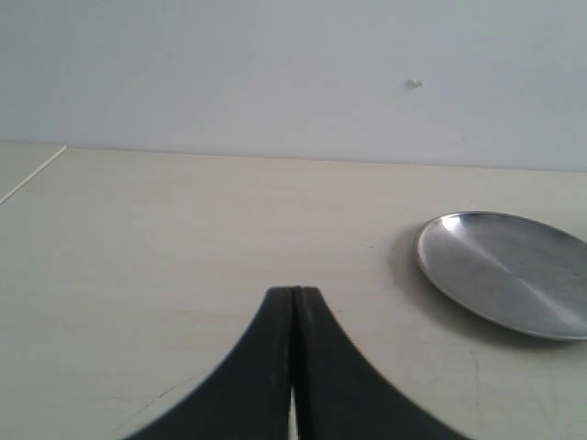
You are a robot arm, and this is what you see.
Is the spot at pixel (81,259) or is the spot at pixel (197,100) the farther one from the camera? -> The spot at pixel (197,100) is the farther one.
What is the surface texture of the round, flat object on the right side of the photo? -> The round object has a smooth, metallic surface with a soft sheen.
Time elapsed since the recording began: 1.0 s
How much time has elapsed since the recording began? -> 1.0 s
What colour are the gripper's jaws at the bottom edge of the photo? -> The gripper's jaws are black.
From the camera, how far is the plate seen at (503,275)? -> About 460 millimeters.
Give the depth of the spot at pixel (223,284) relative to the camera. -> 432 millimeters, roughly.
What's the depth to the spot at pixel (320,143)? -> I'd say 692 millimeters.
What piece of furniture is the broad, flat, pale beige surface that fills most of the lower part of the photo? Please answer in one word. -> Table
